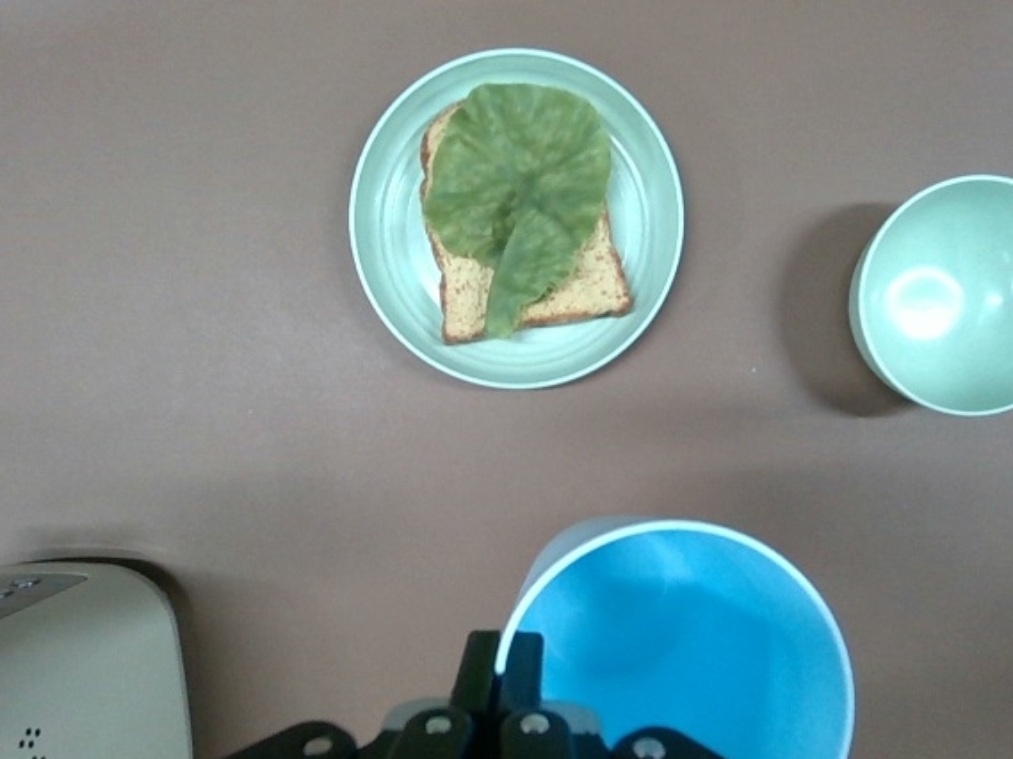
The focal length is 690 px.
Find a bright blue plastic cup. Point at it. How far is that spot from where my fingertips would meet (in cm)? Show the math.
Where the fingertips would meet: pixel (503, 696), depth ≈ 16.4 cm
Bright blue plastic cup: pixel (693, 649), depth ≈ 20.6 cm
Ahead = object depth - fingertip depth = 20.6 - 16.4 = 4.2 cm
Right of the fingertips ≈ 5.4 cm
Down from the fingertips ≈ 0.2 cm
Total distance = √(ahead² + right² + down²) = √(4.2² + 5.4² + 0.2²) = 6.8 cm
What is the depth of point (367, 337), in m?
0.437
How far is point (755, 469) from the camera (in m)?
0.446
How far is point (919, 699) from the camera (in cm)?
46.0
